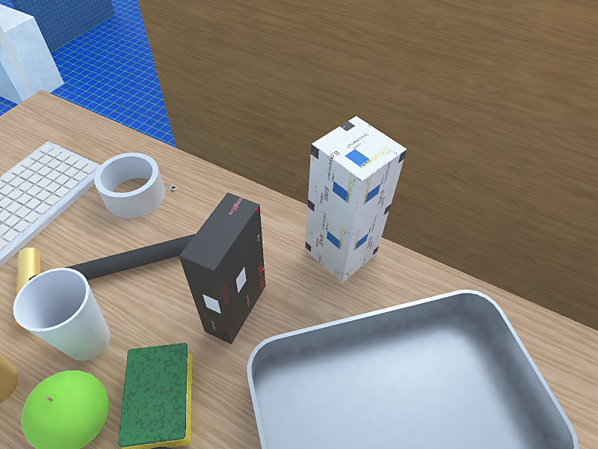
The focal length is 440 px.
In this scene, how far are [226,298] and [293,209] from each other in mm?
250

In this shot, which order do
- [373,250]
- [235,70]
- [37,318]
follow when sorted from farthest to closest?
1. [235,70]
2. [373,250]
3. [37,318]

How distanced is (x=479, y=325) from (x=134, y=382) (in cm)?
42.6

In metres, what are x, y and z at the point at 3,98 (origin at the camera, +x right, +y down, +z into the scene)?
(-1.564, -0.666, 2.332)

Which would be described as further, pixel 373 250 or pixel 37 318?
pixel 373 250

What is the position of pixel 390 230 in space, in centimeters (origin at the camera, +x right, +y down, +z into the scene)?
(23.3, 1.6, 112.1)

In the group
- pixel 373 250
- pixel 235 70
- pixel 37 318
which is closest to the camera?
pixel 37 318

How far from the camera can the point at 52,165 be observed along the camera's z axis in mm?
712

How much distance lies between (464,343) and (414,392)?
96mm

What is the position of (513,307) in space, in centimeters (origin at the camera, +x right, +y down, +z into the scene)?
(28.8, 11.2, 59.3)

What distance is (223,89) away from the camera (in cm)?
106.1

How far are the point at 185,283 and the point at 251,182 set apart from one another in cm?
20.7

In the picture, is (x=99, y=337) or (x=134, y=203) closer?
(x=99, y=337)

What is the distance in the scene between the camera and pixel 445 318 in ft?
1.896

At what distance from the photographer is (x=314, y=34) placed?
0.832 m

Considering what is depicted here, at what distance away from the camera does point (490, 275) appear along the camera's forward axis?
105.3 cm

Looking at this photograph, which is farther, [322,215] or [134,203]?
[134,203]

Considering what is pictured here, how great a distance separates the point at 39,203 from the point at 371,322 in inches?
20.38

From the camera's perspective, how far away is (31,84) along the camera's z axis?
2.254 m

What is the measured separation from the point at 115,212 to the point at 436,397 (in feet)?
1.682

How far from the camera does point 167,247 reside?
2.001ft

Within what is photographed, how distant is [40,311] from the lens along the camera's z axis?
497 millimetres

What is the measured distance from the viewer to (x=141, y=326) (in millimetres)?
564
